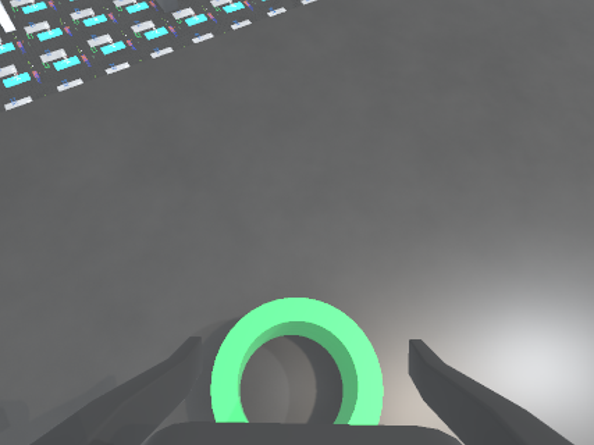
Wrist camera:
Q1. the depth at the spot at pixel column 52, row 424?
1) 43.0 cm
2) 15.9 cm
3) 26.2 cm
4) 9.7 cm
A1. 3

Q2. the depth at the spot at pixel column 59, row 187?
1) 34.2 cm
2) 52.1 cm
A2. 1

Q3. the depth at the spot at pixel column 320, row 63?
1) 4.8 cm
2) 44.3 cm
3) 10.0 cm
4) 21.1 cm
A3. 2

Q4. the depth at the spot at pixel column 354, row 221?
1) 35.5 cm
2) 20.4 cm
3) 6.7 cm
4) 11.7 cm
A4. 1

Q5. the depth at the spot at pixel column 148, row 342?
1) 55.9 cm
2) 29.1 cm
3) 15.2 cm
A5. 2

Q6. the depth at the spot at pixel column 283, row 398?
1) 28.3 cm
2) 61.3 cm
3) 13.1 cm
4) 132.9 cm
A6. 1

